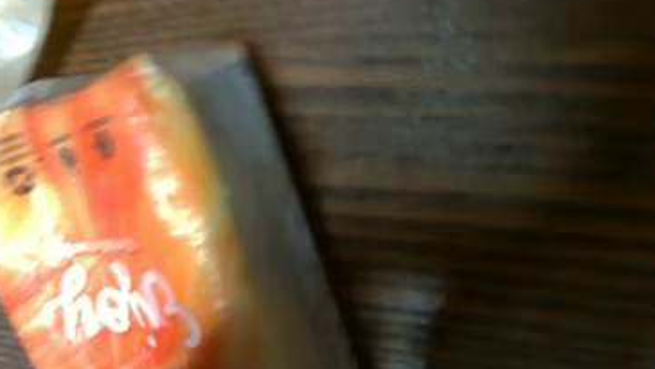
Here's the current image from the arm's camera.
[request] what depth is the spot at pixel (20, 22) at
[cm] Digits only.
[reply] 9.5
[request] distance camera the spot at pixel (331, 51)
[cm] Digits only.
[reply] 9.1
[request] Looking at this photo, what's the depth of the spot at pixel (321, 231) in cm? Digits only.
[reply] 10.2
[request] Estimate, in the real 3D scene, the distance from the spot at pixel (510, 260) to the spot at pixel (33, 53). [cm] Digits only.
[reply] 8.7
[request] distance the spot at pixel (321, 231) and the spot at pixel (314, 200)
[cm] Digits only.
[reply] 0.6
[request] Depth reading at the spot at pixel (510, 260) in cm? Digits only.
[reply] 9.2
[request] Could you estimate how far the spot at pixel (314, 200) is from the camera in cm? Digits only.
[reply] 10.0
